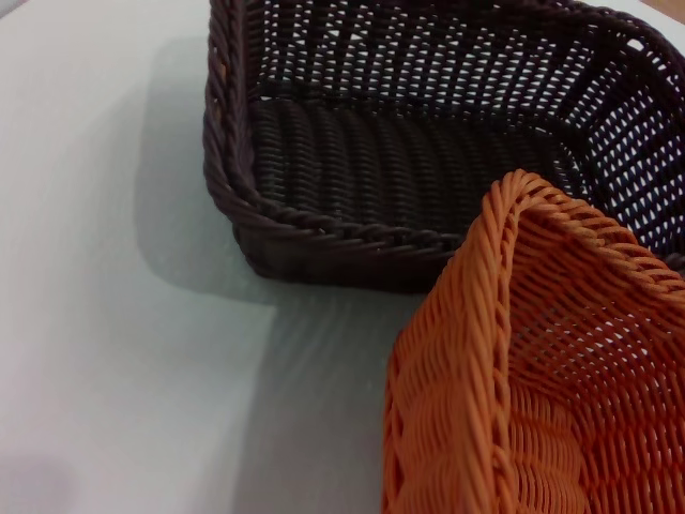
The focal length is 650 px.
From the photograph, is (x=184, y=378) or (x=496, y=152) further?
(x=496, y=152)

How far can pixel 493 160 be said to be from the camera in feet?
1.684

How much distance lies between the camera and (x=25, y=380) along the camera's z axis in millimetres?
319

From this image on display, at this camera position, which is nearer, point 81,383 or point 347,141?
point 81,383

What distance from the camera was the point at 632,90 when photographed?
0.494 meters

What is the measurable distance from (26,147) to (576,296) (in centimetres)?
33.4

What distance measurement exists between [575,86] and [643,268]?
0.250 m

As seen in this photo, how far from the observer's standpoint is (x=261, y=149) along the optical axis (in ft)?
1.470

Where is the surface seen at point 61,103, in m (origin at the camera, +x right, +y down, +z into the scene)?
(-0.181, -0.104, 0.436)

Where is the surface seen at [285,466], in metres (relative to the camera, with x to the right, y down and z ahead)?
(-0.026, 0.106, 0.336)

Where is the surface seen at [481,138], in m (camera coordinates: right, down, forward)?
(0.117, -0.098, 0.527)

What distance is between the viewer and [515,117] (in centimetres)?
54.3

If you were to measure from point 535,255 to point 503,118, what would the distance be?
0.787 ft

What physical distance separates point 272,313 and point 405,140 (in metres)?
0.191

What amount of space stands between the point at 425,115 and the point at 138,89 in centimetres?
22.0

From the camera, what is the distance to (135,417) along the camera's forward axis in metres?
0.325

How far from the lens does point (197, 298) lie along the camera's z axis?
1.231 feet

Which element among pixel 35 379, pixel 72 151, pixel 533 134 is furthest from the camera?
pixel 533 134

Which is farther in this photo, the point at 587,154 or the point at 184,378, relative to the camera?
the point at 587,154

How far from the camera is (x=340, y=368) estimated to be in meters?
0.375

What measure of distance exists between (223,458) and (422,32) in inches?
12.83

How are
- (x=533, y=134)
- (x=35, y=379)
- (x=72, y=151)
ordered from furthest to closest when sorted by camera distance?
(x=533, y=134) → (x=72, y=151) → (x=35, y=379)

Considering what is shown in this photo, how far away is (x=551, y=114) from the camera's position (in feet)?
1.788
